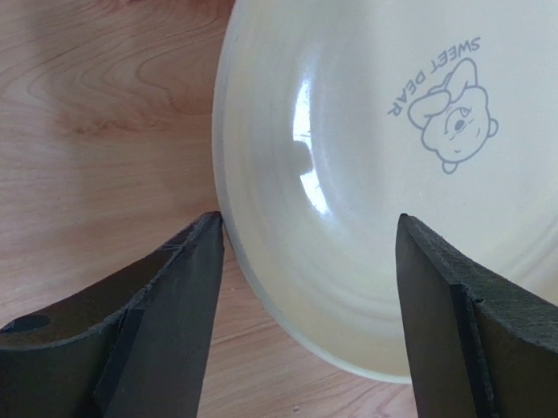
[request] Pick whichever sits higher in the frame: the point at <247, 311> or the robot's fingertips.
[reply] The robot's fingertips are higher in the frame.
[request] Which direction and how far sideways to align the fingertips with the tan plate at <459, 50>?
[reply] Roughly 5.8 cm right.
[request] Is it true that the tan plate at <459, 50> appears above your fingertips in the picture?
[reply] Yes.
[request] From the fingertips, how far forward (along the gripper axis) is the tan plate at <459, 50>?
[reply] Around 8.3 cm to go.
